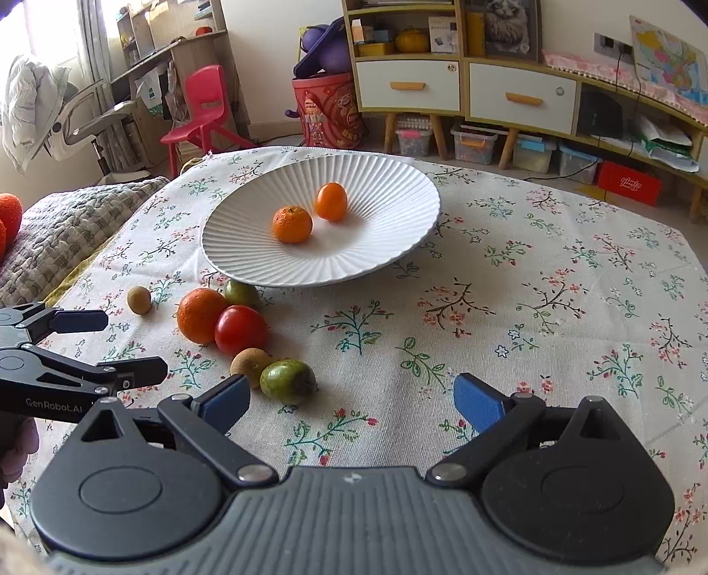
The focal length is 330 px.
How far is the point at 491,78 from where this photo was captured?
805mm

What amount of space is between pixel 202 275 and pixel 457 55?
3.413 feet

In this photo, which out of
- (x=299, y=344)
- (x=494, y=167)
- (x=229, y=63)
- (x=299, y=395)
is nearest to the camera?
(x=299, y=395)

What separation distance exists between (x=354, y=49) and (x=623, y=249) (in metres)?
1.085

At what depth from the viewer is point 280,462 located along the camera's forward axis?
0.548 ft

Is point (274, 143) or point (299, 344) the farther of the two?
point (274, 143)

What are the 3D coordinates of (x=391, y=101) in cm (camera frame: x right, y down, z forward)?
(14.2, -70.7, 101.0)

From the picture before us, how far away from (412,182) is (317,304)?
15.0cm

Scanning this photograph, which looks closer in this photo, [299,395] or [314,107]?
[299,395]

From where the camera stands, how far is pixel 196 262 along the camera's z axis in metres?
0.305

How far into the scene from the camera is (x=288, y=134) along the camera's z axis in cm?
153.7

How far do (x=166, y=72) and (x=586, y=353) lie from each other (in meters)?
1.913

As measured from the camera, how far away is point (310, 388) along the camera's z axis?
0.186 meters

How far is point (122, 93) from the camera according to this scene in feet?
4.521

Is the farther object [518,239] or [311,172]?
[311,172]

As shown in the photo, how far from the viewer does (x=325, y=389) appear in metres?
0.198

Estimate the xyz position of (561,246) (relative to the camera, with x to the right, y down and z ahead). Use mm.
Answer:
(204, -52, 271)

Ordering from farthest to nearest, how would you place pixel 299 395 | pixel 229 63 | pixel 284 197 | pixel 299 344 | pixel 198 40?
pixel 229 63 > pixel 198 40 > pixel 284 197 > pixel 299 344 > pixel 299 395

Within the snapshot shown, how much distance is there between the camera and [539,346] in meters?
0.201

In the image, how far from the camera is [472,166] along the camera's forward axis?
1081 millimetres

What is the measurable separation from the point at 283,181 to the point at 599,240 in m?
0.350

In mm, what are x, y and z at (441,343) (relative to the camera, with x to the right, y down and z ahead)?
(60, 29, 214)

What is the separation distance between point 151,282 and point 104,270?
0.107 m
